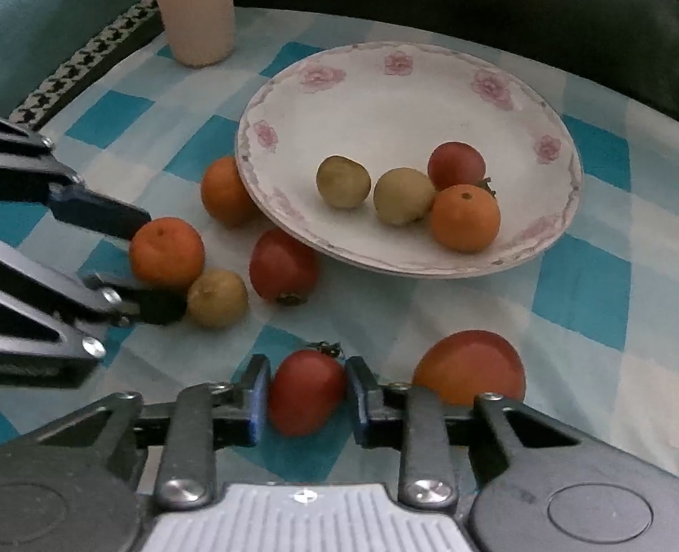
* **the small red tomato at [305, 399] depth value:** 13.6 cm
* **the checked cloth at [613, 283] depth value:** 17.8 cm
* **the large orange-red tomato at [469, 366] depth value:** 12.9 cm
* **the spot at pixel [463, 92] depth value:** 23.3 cm
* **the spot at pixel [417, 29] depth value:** 29.2 cm
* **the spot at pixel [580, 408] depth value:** 14.9 cm
